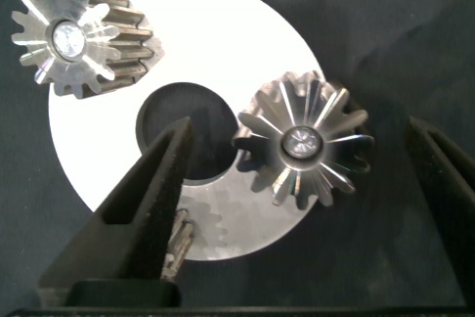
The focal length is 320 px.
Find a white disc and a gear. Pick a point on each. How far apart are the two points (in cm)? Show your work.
White disc: pixel (231, 43), depth: about 13.4 cm
Gear: pixel (300, 141), depth: about 10.7 cm
Gap in the image plane: about 4.9 cm
Depth gap = 13.4 - 10.7 = 2.7 cm
Straight-line distance = sqrt(gap in the image plane^2 + depth gap^2) = sqrt(4.9^2 + 2.7^2) = 5.6 cm
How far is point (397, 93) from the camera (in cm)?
14.0
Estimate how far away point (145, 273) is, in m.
0.08
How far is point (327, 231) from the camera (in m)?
0.16
